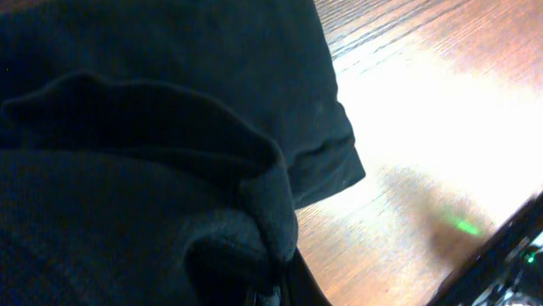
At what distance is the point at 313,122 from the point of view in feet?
0.614

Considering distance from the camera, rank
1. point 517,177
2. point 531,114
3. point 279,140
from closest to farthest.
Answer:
1. point 279,140
2. point 531,114
3. point 517,177

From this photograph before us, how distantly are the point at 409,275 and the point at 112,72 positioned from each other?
1.100 ft

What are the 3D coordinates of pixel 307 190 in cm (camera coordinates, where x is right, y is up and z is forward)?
(2.5, -2.6, 20.2)

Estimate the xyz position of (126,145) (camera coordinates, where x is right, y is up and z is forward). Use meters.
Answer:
(-0.072, 0.004, 0.141)

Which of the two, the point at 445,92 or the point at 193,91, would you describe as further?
the point at 445,92

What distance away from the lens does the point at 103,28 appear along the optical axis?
131mm

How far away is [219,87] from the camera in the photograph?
157mm

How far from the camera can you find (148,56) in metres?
0.141

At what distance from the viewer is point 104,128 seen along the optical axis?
13.7 centimetres

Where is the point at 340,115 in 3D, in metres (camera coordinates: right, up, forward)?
(0.049, 0.026, 0.201)

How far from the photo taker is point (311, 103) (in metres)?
0.184

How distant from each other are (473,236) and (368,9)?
313mm

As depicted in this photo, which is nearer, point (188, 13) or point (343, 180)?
point (188, 13)

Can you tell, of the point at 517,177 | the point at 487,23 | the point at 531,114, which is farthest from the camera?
the point at 517,177

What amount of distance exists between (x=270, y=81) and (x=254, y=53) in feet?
0.060

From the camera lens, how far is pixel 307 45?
174 mm

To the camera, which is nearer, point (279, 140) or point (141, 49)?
point (141, 49)

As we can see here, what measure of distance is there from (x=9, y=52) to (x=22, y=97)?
19 mm

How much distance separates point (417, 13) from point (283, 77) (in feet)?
0.402

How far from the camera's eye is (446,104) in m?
0.253

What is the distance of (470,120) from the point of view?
276mm

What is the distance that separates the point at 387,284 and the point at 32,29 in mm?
342
